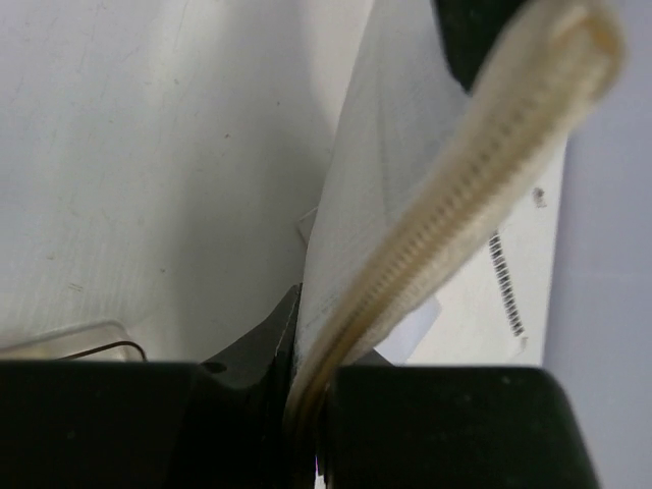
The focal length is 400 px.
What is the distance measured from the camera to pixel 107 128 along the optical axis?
0.718 feet

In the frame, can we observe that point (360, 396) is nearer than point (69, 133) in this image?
Yes

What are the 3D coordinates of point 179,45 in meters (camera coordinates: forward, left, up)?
(0.240, 0.089, 0.125)

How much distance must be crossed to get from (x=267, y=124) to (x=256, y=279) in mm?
106

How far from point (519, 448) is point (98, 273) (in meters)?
0.233

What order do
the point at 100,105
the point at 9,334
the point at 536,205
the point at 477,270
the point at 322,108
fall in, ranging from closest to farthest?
the point at 9,334
the point at 100,105
the point at 322,108
the point at 477,270
the point at 536,205

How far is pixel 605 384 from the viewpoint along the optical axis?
0.434 m

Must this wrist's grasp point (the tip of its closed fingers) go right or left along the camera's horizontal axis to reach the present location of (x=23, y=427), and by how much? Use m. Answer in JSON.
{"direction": "left", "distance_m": 0.017}

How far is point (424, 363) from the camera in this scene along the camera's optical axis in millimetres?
347

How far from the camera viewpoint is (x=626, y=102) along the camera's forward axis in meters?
0.475

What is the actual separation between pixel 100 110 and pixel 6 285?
10.3 centimetres

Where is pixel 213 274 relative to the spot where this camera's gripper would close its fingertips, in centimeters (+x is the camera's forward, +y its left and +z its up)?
(10.3, 6.5, 0.1)

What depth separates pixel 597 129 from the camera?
1.622 ft

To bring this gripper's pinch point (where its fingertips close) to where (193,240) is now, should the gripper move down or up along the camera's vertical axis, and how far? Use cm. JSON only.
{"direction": "up", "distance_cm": 2.2}

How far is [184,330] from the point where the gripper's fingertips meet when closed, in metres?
0.127

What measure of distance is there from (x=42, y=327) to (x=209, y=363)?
176mm

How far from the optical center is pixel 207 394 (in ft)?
0.117

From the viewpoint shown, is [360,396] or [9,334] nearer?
[360,396]

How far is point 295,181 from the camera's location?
28.6 cm

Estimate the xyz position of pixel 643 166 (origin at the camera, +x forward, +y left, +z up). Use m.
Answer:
(0.448, -0.360, 0.095)

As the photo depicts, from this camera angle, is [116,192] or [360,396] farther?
[116,192]

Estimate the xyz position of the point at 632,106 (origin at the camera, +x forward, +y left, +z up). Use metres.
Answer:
(0.469, -0.364, 0.171)

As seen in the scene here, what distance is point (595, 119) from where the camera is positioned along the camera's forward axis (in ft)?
1.634

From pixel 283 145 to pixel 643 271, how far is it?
0.414 m

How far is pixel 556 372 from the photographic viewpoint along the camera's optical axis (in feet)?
1.561

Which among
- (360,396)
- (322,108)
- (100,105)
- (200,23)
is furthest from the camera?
(322,108)

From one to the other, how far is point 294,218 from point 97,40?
155 mm
